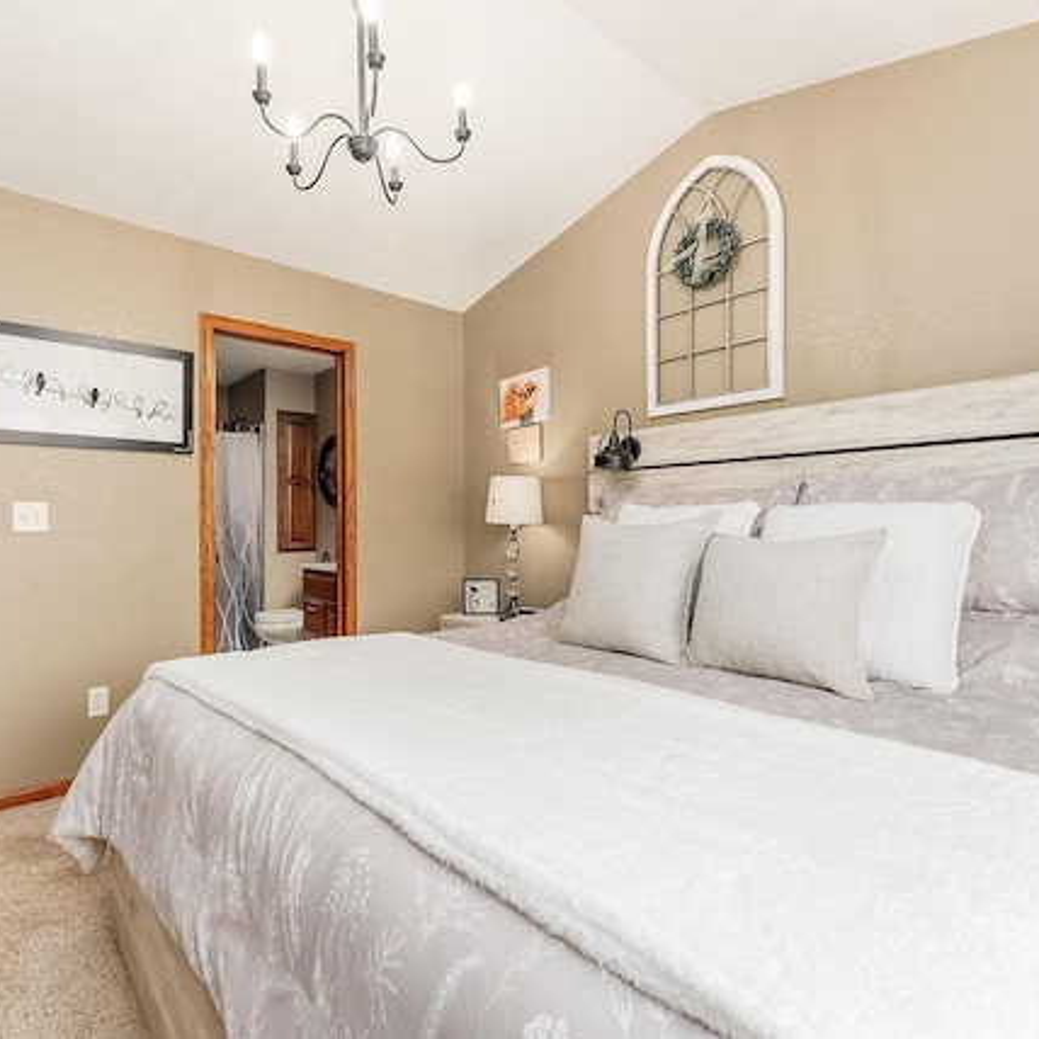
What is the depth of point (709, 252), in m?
2.78
